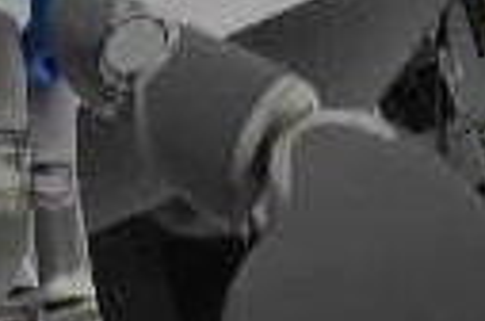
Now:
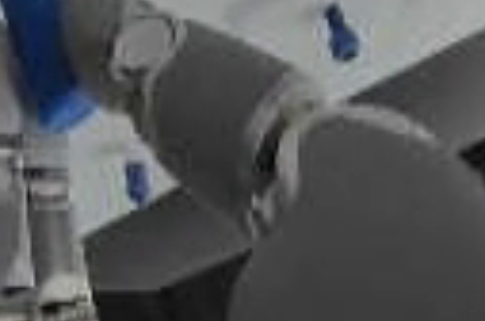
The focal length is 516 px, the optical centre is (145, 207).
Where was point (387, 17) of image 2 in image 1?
out of view
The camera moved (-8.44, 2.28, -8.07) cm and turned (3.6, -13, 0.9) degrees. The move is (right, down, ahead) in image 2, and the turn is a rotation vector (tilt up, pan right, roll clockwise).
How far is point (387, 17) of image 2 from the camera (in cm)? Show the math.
In image 1: out of view, so can't triangulate
Estimated depth ≈ 24.2 cm
